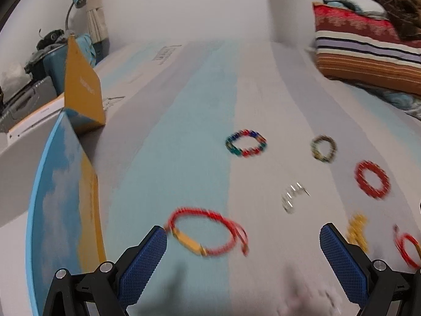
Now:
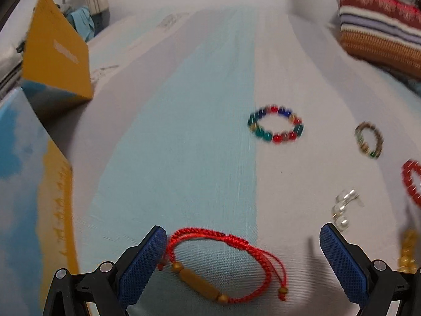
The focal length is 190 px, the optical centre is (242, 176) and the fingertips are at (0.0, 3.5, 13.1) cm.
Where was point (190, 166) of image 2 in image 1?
[185, 171]
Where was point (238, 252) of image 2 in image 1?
[215, 223]
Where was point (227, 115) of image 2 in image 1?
[211, 138]
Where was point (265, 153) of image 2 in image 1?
[237, 163]
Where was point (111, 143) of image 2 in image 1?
[127, 158]
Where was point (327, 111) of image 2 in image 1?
[290, 130]
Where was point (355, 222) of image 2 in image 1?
[302, 206]
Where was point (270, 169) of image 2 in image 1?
[239, 173]
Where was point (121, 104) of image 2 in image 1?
[131, 130]
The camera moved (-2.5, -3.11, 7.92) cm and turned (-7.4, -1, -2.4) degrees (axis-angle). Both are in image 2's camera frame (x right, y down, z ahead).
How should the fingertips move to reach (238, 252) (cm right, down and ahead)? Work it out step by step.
In image 1: (215, 223)
Lens distortion: small
Without the rotation = (215, 223) rotated by (7.4, 1, 2.4) degrees = (218, 196)
Parallax in y = 196 - 252 = -56 px
Pixels from centre = 196 - 176 = 20 px
Depth = (focal length * move down - pixels from centre * move ahead) / parallax = (190 * (-3.11) - 20 * 7.92) / (-56) = (-590.9 - 158.4) / (-56) = -749.3 / (-56) = 13.4 cm
Right of the camera: about -0.3 cm
Down from the camera: about 5.7 cm
From the fingertips = (right, down, depth) - fingertips = (-0.3, 5.7, 13.4) - (0.0, 3.5, 13.1) = (-0.3, 2.2, 0.3) cm
Between the fingers? no
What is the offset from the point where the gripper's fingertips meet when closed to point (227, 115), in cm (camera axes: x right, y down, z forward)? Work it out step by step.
In image 1: (211, 138)
Lens distortion: too large to triangulate
Depth by eye: about 21.4 cm
Right of the camera: about -1.8 cm
Down from the camera: about -7.1 cm
From the fingertips = (right, down, depth) - fingertips = (-1.8, -7.1, 21.4) - (0.0, 3.5, 13.1) = (-1.8, -10.6, 8.3) cm
Between the fingers? no
